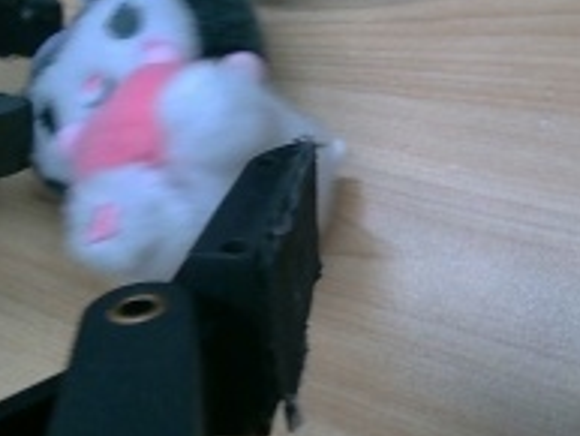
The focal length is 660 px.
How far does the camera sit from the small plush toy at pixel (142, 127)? 13.7 centimetres
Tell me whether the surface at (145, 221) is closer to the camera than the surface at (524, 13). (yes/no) yes
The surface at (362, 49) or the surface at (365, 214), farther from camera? the surface at (362, 49)
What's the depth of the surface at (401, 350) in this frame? 14.2 centimetres
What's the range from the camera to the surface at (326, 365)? 14.7 centimetres
